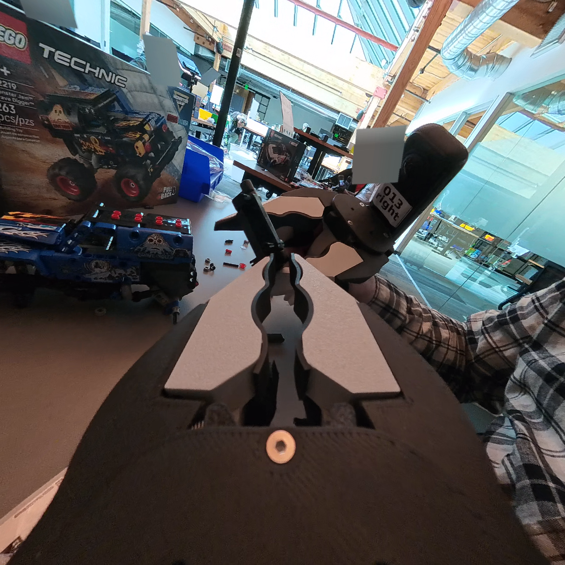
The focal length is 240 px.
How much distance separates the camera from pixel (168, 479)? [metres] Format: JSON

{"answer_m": 0.04}

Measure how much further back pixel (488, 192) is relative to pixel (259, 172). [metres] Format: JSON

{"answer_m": 1.02}

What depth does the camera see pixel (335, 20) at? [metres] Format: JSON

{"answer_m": 4.27}

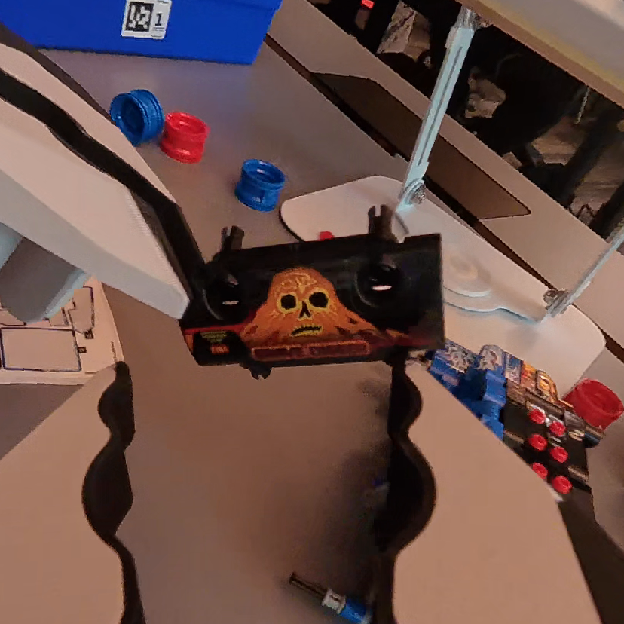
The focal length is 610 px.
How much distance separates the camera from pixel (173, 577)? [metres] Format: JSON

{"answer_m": 0.21}

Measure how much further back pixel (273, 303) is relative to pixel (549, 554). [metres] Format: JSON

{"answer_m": 0.05}

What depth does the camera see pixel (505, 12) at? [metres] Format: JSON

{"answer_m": 0.36}

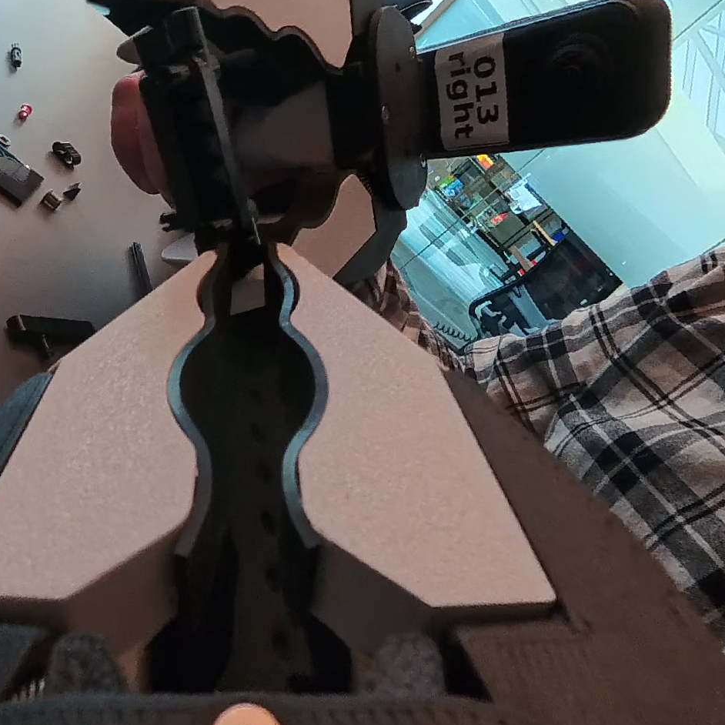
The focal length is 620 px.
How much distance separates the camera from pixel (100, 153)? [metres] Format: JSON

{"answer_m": 0.35}

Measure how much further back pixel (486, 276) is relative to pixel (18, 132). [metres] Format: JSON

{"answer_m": 4.30}

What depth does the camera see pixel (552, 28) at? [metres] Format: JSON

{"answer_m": 0.21}

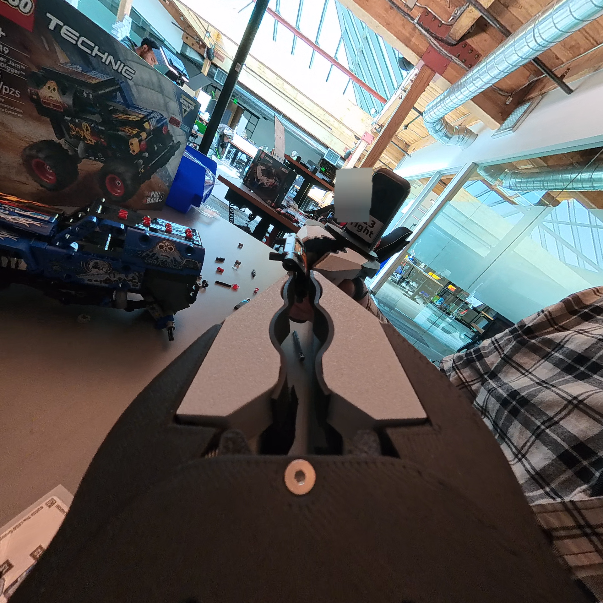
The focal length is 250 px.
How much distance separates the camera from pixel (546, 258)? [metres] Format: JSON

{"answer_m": 2.06}

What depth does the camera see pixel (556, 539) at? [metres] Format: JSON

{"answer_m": 0.17}

